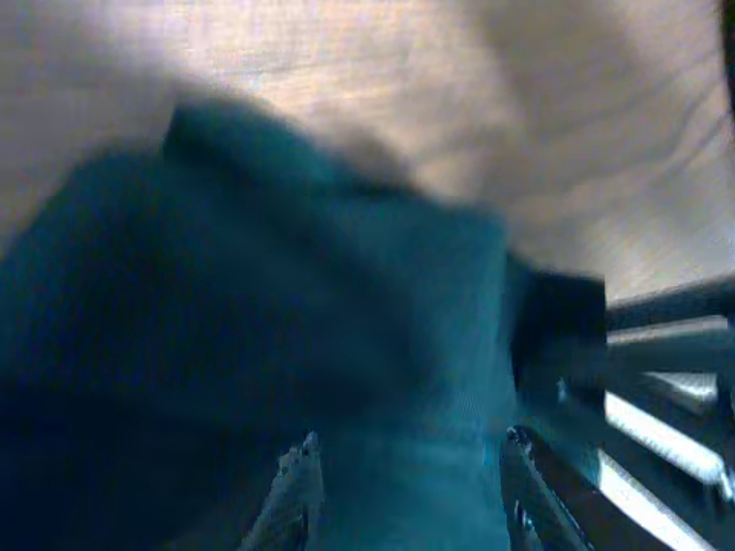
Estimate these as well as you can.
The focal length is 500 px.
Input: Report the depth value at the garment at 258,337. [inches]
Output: 5.8 inches
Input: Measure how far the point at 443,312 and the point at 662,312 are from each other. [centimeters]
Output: 7.0 centimeters
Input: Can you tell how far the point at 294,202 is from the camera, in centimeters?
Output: 15.4 centimeters
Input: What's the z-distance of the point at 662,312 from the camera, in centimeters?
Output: 15.0 centimeters
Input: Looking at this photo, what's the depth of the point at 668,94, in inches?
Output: 11.3 inches
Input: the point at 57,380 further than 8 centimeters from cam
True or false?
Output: true
